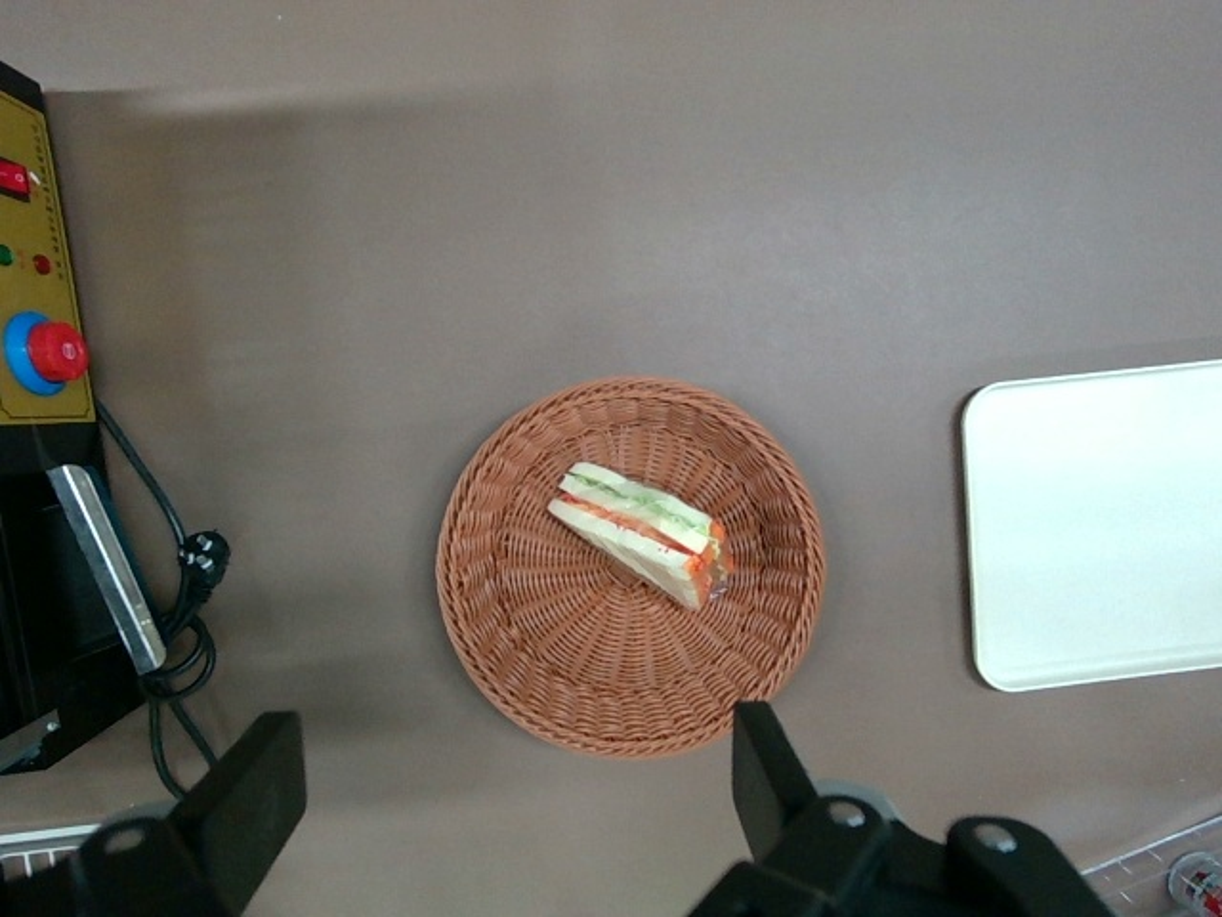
| the round reddish-brown wicker basket width estimate | 0.296m |
| the round reddish-brown wicker basket @ (516, 648) ↔ the sandwich @ (640, 537) distance | 0.160m |
| greater camera distance (the cream tray, the sandwich) | the cream tray |
